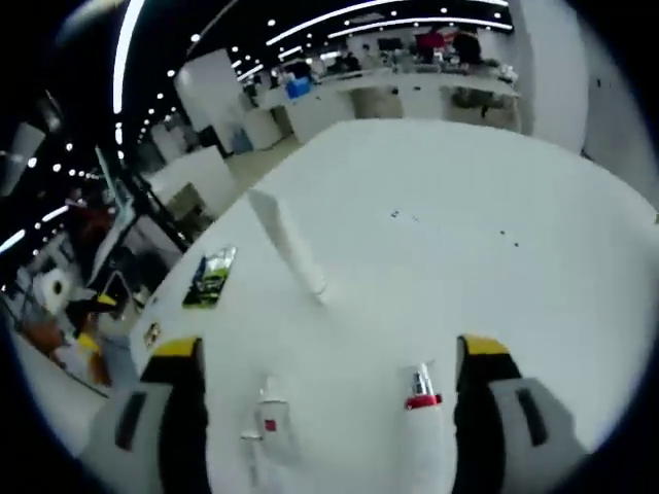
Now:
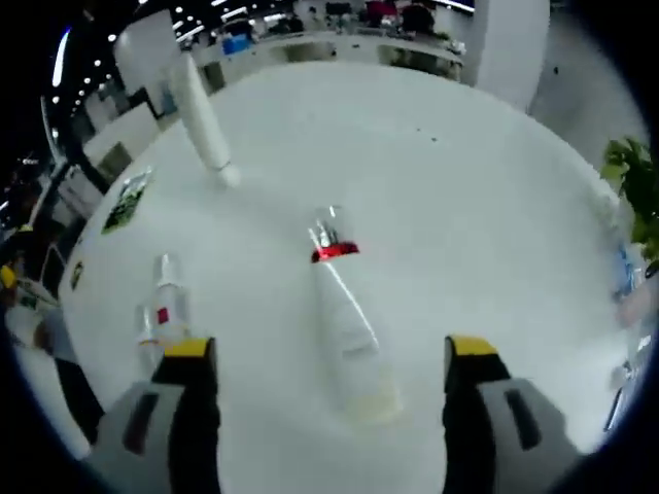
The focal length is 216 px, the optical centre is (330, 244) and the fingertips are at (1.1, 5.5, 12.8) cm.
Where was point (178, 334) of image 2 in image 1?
[286, 441]
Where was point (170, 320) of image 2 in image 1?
[278, 430]
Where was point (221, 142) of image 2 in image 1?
[316, 272]
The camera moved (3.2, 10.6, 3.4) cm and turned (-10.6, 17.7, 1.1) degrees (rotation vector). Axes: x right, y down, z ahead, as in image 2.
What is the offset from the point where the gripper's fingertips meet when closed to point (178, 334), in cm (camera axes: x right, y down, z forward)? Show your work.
Same point in image 1: (286, 441)
Lens distortion: too large to triangulate
Depth ≈ 13.5 cm
Right of the camera ≈ -12.7 cm
Down from the camera ≈ 7.5 cm
Offset = (right, down, depth) − fingertips = (-12.7, 7.5, 13.5) − (1.1, 5.5, 12.8) = (-13.8, 2.0, 0.7) cm
Would closing now pinch that exact spot? no
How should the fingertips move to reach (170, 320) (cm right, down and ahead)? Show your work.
Same point in image 1: (278, 430)
Lens distortion: too large to triangulate
Depth ≈ 13.7 cm
Right of the camera ≈ -13.6 cm
Down from the camera ≈ 6.5 cm
Offset = (right, down, depth) − fingertips = (-13.6, 6.5, 13.7) − (1.1, 5.5, 12.8) = (-14.7, 1.0, 0.9) cm
Would closing now pinch that exact spot? no
